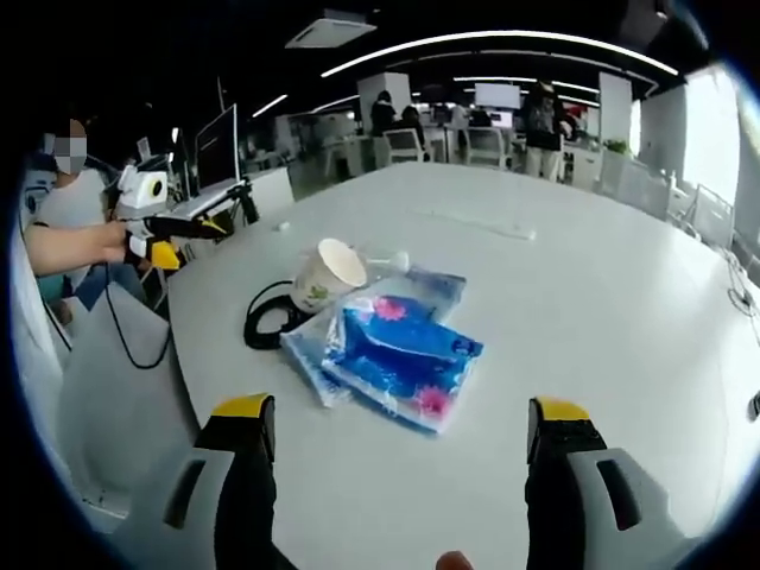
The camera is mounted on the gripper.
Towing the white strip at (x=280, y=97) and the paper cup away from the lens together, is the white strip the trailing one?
no
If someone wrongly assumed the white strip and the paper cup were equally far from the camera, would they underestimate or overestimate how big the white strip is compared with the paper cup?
underestimate
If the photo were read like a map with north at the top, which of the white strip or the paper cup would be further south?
the paper cup
